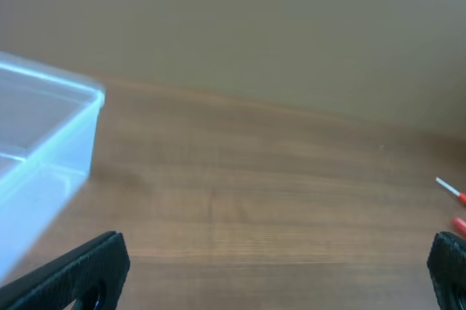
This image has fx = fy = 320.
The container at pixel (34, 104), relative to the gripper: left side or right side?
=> left
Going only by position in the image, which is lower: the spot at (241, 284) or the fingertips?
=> the spot at (241, 284)
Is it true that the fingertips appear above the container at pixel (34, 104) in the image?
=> no
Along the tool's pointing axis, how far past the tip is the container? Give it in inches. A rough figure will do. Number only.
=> 9
